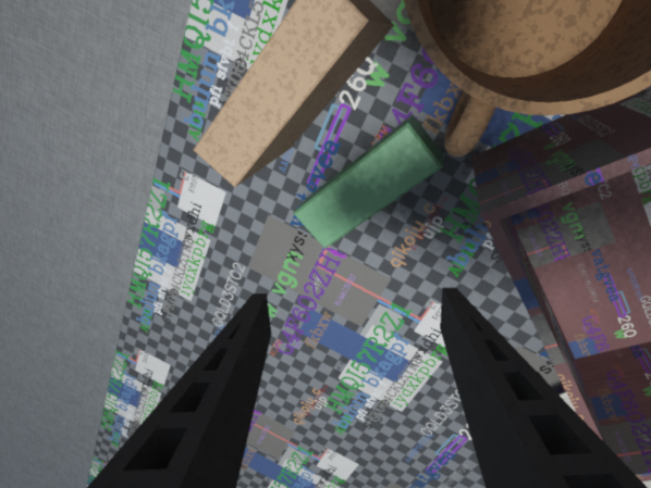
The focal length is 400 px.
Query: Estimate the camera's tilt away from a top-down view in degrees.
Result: Approx. 33 degrees.
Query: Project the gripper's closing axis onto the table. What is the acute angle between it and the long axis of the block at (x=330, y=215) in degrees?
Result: Approx. 39 degrees.
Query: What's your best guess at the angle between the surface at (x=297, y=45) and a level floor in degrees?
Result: Approx. 0 degrees.
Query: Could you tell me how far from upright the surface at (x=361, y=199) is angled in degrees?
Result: Approx. 90 degrees.
